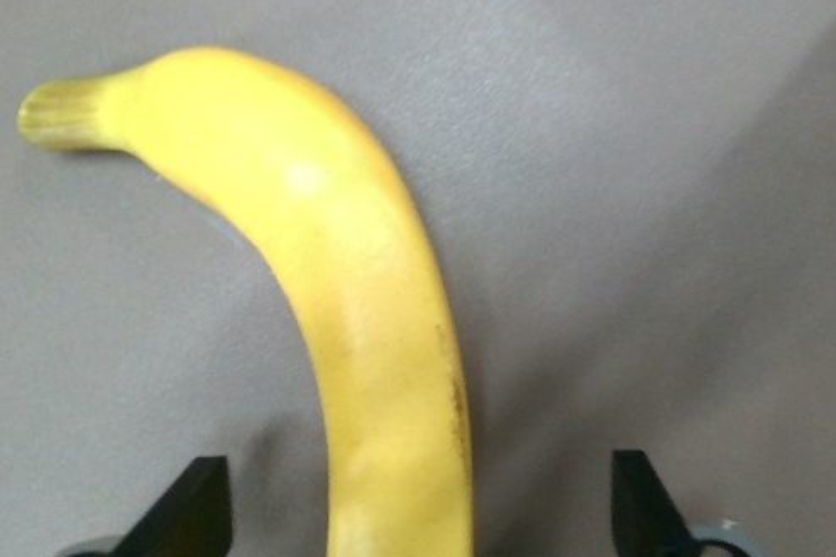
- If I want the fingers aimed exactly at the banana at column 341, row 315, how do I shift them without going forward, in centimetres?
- Left by 1.6 cm and up by 4.4 cm
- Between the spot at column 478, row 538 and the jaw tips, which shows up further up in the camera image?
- The jaw tips
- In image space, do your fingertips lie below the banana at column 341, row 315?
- Yes
